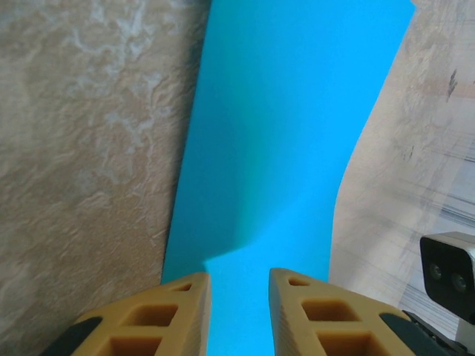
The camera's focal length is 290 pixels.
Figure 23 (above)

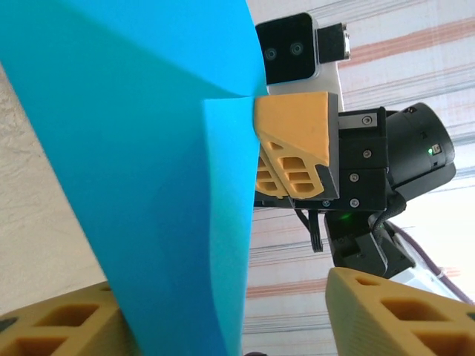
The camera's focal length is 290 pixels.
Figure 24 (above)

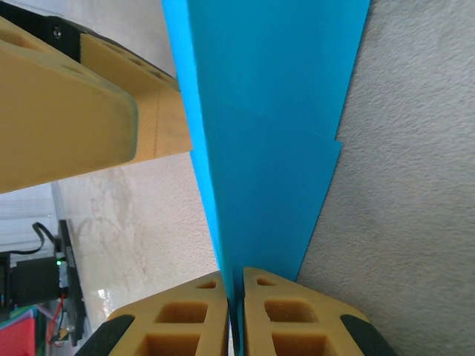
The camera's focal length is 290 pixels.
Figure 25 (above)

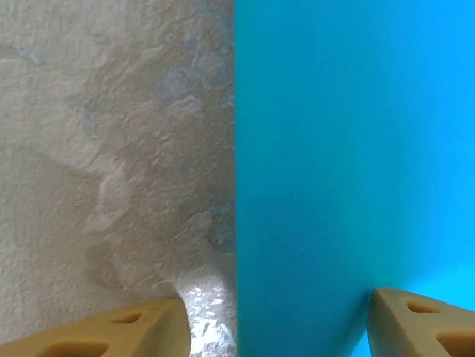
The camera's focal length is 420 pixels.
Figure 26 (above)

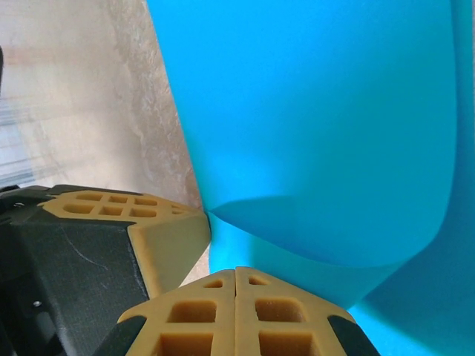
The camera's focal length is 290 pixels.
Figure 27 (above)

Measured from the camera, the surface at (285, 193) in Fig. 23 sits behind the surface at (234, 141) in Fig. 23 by 2.8 centimetres.
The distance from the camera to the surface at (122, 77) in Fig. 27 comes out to 15.6 centimetres.
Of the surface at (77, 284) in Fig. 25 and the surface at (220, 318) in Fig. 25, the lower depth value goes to the surface at (220, 318) in Fig. 25.
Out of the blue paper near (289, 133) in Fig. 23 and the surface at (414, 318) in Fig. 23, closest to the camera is the blue paper near (289, 133) in Fig. 23.
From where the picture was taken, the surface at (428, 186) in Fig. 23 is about 33.4 centimetres away.
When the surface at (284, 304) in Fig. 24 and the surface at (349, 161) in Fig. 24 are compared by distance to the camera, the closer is the surface at (349, 161) in Fig. 24.
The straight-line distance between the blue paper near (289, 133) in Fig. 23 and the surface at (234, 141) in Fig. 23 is 2.6 centimetres.
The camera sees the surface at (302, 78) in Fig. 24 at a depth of 19.2 centimetres.
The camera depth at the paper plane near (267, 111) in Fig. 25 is 6.5 centimetres.
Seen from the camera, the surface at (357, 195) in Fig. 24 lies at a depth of 16.6 centimetres.
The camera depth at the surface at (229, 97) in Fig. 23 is 7.4 centimetres.
